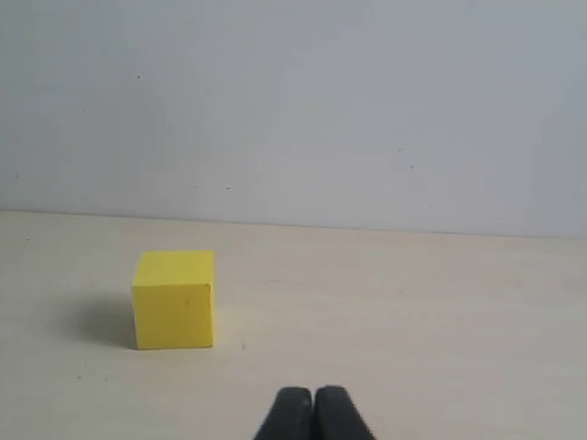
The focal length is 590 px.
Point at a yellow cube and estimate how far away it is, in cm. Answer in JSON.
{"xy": [173, 279], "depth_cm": 44.0}
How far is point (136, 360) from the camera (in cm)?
44.2
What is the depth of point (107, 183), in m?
0.672
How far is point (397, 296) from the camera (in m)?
0.538
